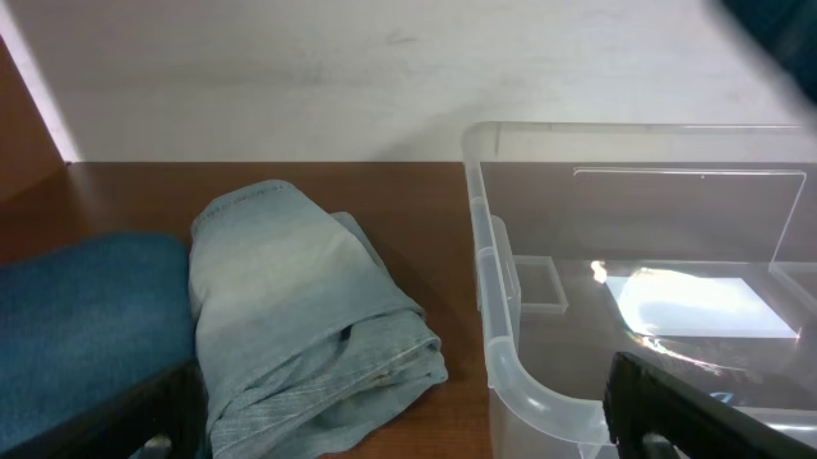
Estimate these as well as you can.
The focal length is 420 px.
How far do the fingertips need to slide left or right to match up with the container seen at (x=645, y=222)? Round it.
That's 22 cm right.

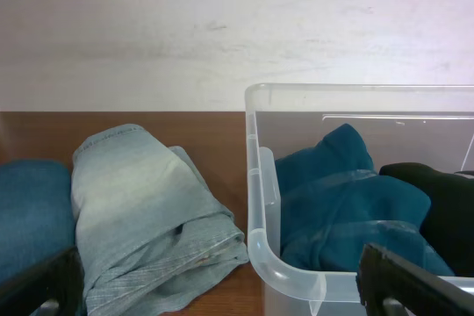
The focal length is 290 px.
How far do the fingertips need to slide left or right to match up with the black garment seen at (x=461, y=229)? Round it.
That's 20 cm right.

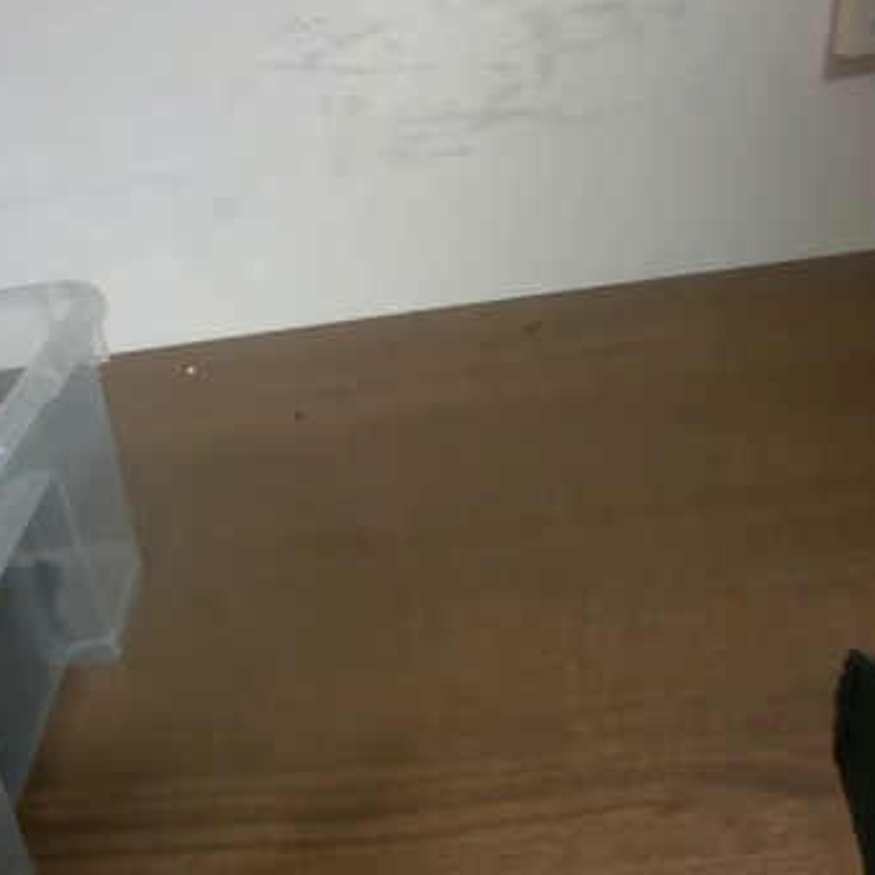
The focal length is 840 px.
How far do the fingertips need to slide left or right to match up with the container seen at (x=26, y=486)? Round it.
That's 11 cm left.

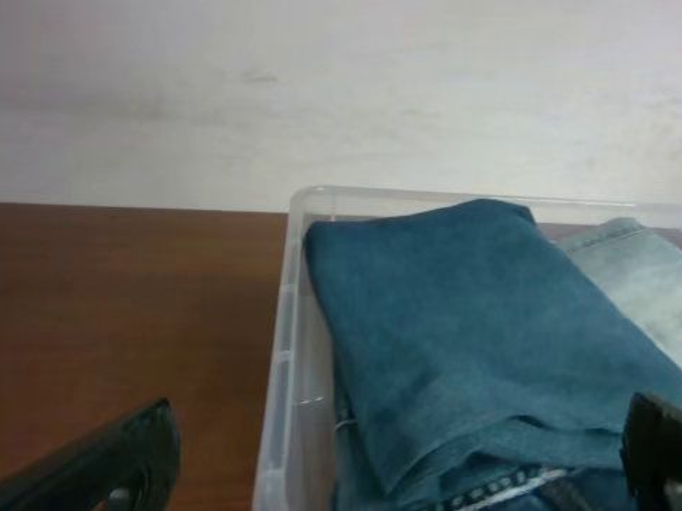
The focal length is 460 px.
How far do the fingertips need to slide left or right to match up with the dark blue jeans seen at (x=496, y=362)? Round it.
That's 5 cm right.

